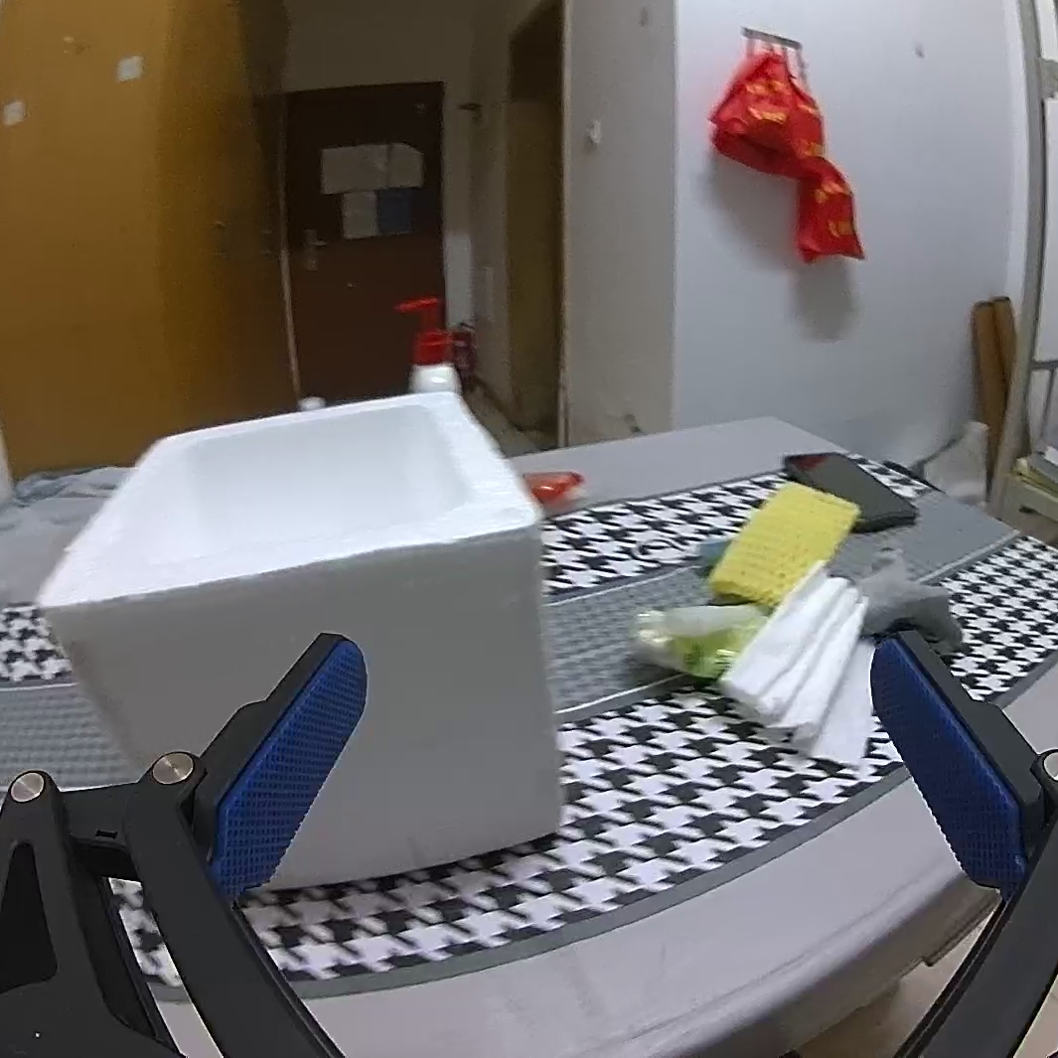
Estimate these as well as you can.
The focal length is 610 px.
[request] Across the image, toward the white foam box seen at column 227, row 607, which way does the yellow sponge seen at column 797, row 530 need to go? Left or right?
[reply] Left
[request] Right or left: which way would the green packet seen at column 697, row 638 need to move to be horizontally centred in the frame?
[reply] Left
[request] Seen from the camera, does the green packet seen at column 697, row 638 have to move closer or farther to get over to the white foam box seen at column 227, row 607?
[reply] Closer
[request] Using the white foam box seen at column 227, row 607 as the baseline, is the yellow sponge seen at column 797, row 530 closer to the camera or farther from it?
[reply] Farther
